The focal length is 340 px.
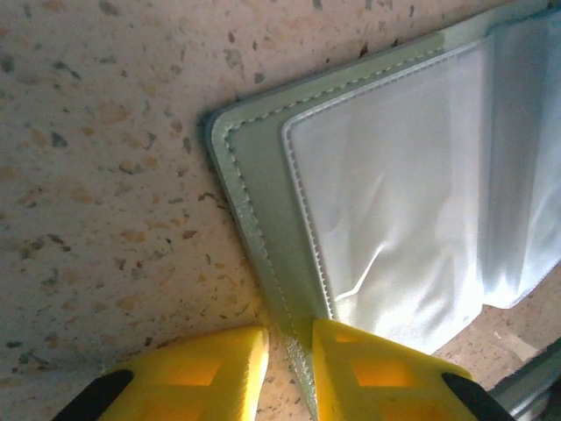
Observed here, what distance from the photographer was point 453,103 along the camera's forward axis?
0.09 metres

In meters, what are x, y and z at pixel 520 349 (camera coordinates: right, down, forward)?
(0.132, 0.077, 0.186)

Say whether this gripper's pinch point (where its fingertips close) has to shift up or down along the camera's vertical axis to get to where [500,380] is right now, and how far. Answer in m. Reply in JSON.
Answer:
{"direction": "down", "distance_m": 0.061}

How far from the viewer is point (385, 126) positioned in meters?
0.08

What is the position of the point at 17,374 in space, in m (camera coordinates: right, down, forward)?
(-0.051, 0.032, 0.065)

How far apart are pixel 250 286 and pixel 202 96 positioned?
4.5 cm

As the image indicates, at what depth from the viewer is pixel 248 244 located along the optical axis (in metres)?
0.08

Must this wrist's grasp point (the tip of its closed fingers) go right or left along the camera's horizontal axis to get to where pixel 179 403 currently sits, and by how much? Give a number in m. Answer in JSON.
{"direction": "left", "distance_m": 0.018}

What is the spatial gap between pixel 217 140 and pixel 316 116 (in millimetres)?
22

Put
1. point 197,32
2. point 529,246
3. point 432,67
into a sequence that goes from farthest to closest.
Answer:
point 529,246 → point 432,67 → point 197,32

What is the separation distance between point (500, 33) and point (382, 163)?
0.159 feet

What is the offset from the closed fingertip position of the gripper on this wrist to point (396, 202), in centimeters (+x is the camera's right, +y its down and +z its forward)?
(3.1, -3.6, 0.1)

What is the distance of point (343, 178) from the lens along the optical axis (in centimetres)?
8.3

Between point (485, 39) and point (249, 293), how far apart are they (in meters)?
0.09

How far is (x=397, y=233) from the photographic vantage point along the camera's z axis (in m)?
0.10

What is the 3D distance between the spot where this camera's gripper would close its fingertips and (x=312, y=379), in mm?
22

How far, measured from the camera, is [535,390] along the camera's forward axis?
0.756ft

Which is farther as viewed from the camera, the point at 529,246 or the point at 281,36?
the point at 529,246

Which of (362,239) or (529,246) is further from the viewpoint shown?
(529,246)

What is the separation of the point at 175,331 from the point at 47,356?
2.5 cm

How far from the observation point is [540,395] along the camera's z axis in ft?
0.78

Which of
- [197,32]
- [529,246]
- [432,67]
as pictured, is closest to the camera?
[197,32]

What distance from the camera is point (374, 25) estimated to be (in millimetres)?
74

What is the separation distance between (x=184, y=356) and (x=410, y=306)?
78 mm

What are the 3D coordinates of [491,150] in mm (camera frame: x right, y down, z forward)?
(68, -19, 109)

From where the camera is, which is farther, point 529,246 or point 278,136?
point 529,246

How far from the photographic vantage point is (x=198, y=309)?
0.08 meters
